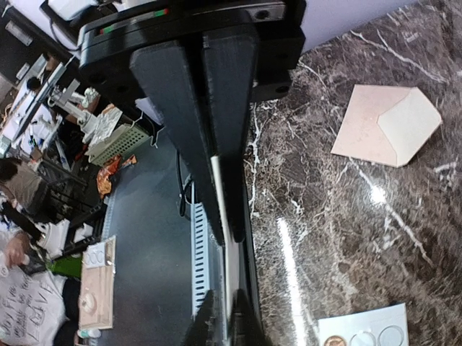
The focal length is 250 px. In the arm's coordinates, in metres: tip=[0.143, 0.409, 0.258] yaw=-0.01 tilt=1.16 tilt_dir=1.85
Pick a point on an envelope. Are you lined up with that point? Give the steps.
Envelope: at (388, 122)
Spot straight below the gripper: (331, 310)
Error right in the image ≈ 0.159 m
Error up in the image ≈ 0.249 m
Image right, in the arm's axes = (cos(yaw), sin(yaw)) = (cos(-0.01), sin(-0.01)) = (1.000, -0.010)
Image up, in the arm's axes = (-sin(yaw), cos(yaw)) = (0.010, 1.000)
Move = error right × image right + error up × image up = 0.159 × (1.000, -0.010) + 0.249 × (0.010, 1.000) = (0.161, 0.247) m
Target = tip + move = (0.143, 0.409) + (0.161, 0.247) = (0.304, 0.656) m
Distance to move = √(0.161² + 0.247²) = 0.295 m
Lined up (within 0.02 m)? 0.295 ≥ 0.02, so no
